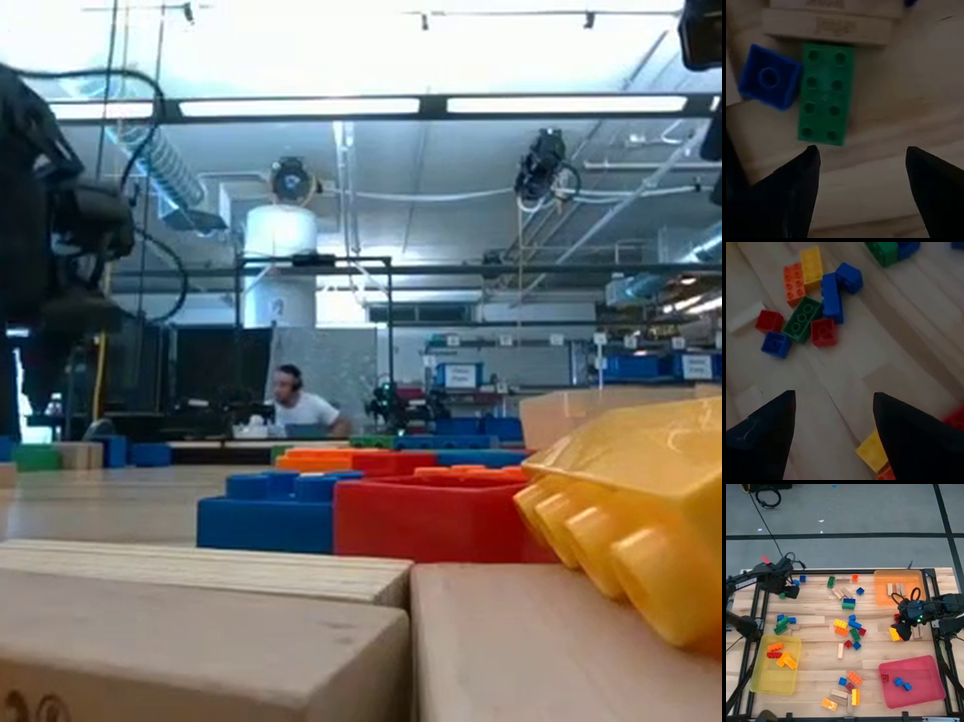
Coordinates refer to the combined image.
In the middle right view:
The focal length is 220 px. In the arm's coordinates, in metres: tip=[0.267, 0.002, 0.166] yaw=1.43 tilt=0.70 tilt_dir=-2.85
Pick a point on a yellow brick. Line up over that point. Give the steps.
Yellow brick: pixel (871, 450)
Going straight down, the gripper lands at: (871, 411)
Offset right in the picture ≈ -0.002 m
Offset up in the picture ≈ -0.045 m
Picture right, in the arm's axes = (cos(yaw), sin(yaw)) = (cos(1.43), sin(1.43)) = (0.140, 0.990)
Picture up, in the arm's axes = (-sin(yaw), cos(yaw)) = (-0.990, 0.140)
Move = offset right * picture right + offset up * picture up = -0.002 * (0.140, 0.990) + (-0.045) * (-0.990, 0.140) = (0.044, -0.008) m
New position = tip + move = (0.267, 0.002) + (0.044, -0.008) = (0.311, -0.006) m
Length of the move = sqrt(0.044^2 + (-0.008)^2) = 0.045 m
Already lined up (within 0.02 m)? 0.045 >= 0.02, so no
